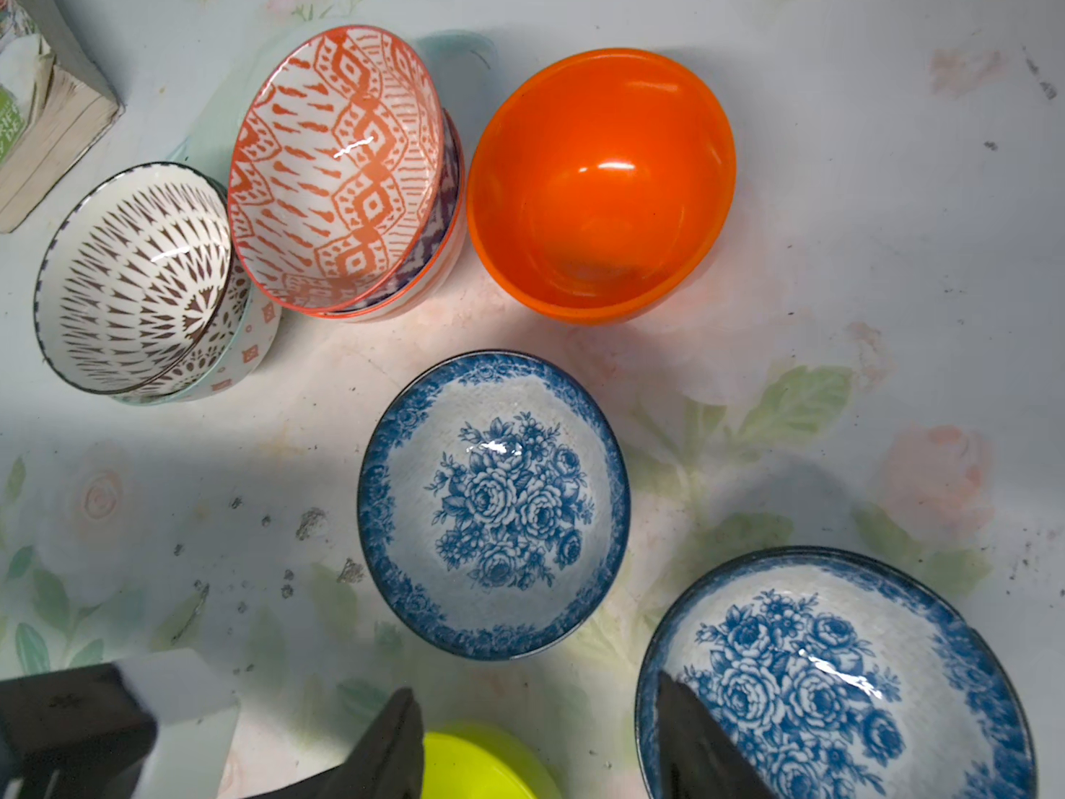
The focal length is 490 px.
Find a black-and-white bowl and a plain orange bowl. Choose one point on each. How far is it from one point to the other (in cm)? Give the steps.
Black-and-white bowl: at (143, 278), depth ≈ 28.2 cm
Plain orange bowl: at (599, 182), depth ≈ 24.8 cm
Offset in the image plane ≈ 26.2 cm
Depth offset = 28.2 - 24.8 = 3.4 cm
Straight-line distance = √(offset in the image plane² + depth offset²) = √(26.2² + 3.4²) = 26.4 cm
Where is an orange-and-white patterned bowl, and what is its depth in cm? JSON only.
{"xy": [340, 167], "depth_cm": 25.9}
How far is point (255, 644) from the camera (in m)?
0.278
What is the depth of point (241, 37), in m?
0.340
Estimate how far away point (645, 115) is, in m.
0.222
